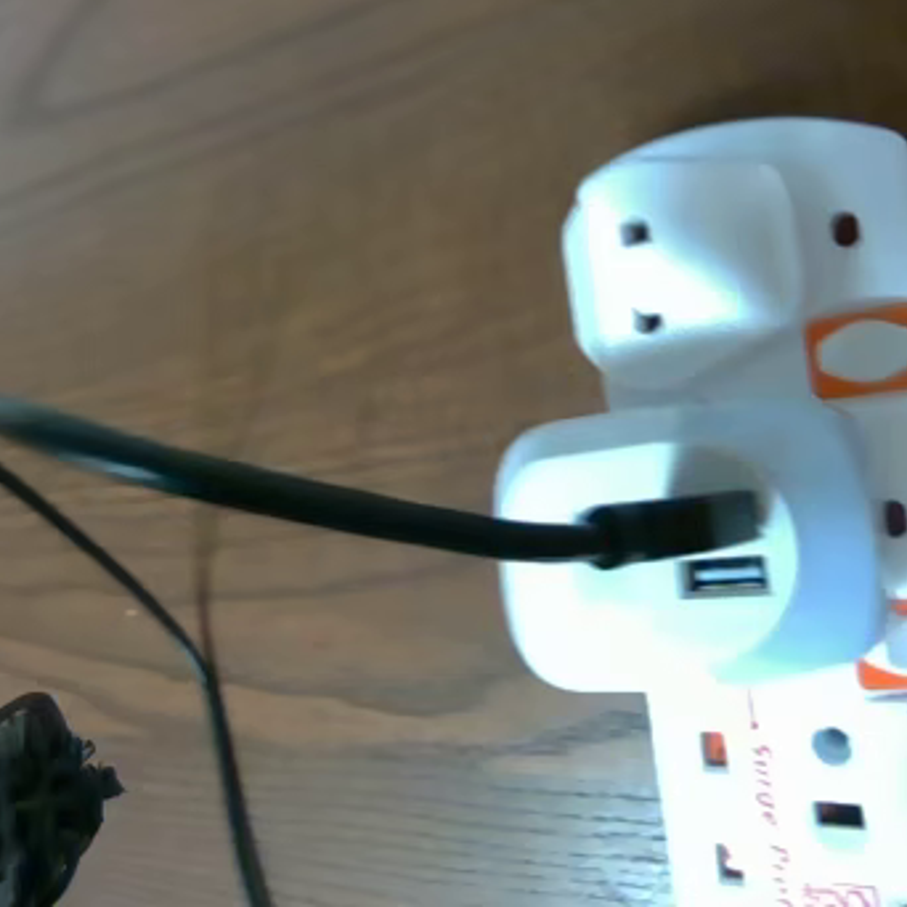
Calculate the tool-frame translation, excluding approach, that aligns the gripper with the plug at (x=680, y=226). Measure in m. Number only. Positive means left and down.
-0.041, -0.036
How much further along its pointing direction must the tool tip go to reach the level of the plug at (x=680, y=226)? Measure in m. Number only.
0.102
